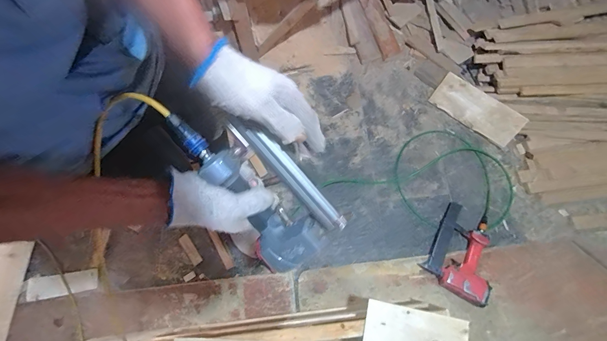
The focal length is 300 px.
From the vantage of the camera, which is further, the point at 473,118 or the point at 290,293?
the point at 473,118

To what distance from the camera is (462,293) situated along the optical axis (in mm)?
1001

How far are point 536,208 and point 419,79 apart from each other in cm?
69.1

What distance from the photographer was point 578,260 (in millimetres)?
1049

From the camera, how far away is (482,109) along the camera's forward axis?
47.74 inches

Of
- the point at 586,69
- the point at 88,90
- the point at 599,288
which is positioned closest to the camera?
the point at 88,90

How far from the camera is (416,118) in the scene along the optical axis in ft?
4.229

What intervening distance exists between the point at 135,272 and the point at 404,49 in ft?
4.904

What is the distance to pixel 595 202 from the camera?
1.091 metres

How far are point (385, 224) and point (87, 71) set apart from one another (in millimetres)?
1041

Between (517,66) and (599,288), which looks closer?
(599,288)

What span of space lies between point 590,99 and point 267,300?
1446mm

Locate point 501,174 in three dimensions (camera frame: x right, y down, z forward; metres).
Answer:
(0.779, 0.015, 1.170)

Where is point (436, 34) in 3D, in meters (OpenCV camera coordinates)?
(0.600, -0.616, 1.343)

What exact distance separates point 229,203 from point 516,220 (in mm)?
1170

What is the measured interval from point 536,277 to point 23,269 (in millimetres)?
1905

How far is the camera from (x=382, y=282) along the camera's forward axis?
1.093m

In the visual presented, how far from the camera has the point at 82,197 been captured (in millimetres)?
332

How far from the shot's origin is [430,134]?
1.264 metres

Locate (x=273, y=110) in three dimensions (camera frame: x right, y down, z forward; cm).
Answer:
(-3.1, -6.4, 31.3)

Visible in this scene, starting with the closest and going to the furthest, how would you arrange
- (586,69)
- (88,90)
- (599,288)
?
(88,90)
(599,288)
(586,69)

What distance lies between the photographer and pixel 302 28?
1430 millimetres

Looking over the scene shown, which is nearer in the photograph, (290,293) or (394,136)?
(290,293)
